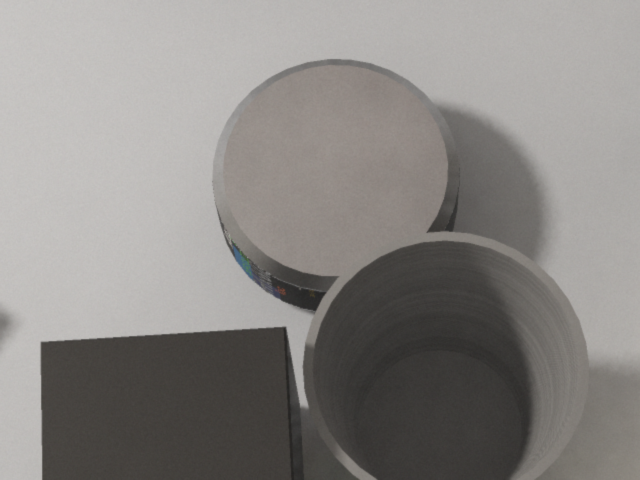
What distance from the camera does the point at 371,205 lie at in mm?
729

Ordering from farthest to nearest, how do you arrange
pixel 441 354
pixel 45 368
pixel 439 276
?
1. pixel 441 354
2. pixel 439 276
3. pixel 45 368

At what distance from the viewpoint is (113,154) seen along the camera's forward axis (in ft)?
2.545

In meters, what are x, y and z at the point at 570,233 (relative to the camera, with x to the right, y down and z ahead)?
(0.089, -0.002, 0.761)

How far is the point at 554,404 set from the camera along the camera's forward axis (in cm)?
68.6

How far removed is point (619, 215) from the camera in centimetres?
76.2

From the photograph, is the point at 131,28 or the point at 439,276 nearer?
the point at 439,276

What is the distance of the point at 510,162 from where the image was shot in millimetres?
770

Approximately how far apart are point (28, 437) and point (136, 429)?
0.113 metres

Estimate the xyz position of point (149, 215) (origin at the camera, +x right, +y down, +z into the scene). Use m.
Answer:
(-0.061, -0.009, 0.768)

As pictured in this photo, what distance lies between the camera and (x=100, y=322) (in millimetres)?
756

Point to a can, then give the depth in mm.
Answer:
(330, 174), 733 mm

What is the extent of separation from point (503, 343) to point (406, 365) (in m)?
0.040

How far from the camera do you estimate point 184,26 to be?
791 millimetres

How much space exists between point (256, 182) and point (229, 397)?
0.112 metres

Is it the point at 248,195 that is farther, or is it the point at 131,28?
the point at 131,28

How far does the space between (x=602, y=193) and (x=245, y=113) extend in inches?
5.17

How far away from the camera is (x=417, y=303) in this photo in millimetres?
709
